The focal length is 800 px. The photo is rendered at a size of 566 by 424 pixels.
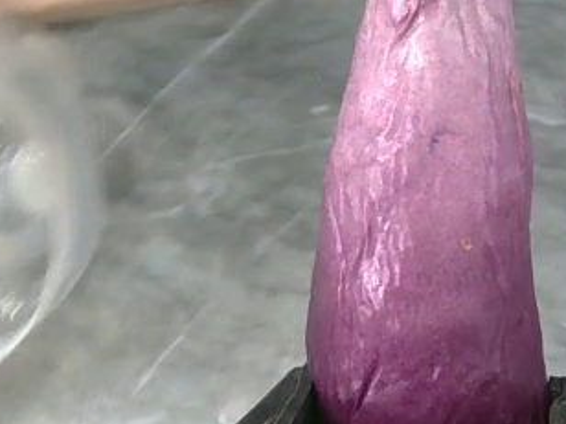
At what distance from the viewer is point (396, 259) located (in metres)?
0.118

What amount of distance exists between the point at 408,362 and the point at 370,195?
2.6cm

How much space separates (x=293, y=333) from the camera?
310 mm

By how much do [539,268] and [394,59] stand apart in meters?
0.187

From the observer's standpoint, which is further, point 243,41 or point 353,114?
point 243,41

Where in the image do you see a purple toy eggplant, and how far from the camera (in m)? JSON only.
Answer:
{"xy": [430, 276], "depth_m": 0.116}

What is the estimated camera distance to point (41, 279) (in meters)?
0.344

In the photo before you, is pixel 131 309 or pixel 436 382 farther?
pixel 131 309

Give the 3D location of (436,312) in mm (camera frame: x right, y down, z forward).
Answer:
(22, 15, 116)

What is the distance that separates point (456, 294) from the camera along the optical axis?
11.5 centimetres

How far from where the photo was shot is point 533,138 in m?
0.294

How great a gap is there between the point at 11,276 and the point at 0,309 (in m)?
0.014

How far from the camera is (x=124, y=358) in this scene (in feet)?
1.079

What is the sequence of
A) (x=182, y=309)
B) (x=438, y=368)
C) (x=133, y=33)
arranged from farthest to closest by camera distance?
(x=133, y=33), (x=182, y=309), (x=438, y=368)

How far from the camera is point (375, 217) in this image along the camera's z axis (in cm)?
11.9

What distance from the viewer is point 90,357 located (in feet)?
1.093

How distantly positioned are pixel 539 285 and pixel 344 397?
18.4 centimetres

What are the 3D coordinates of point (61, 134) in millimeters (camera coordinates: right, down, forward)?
(-85, -30, 351)
